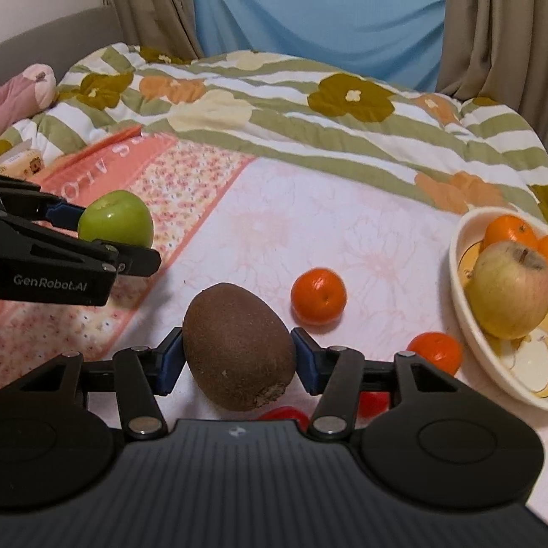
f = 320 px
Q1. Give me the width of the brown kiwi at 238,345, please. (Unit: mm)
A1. 43 millimeters

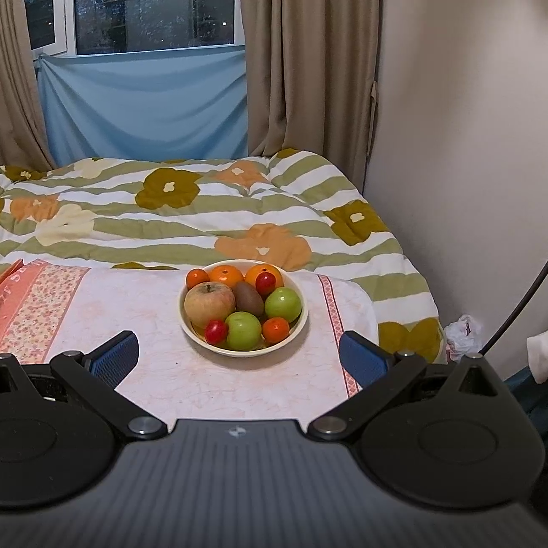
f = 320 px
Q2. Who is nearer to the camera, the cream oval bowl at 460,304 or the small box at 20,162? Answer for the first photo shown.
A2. The cream oval bowl

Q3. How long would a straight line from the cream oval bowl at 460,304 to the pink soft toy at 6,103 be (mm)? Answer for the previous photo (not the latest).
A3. 1148 millimeters

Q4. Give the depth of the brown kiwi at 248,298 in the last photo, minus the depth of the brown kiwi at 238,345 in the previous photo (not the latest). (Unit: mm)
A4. 339 millimeters

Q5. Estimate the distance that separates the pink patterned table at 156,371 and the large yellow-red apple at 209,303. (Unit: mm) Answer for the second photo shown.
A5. 124 millimeters

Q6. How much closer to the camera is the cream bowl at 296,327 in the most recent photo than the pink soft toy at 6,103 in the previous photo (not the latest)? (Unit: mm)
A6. 252 millimeters

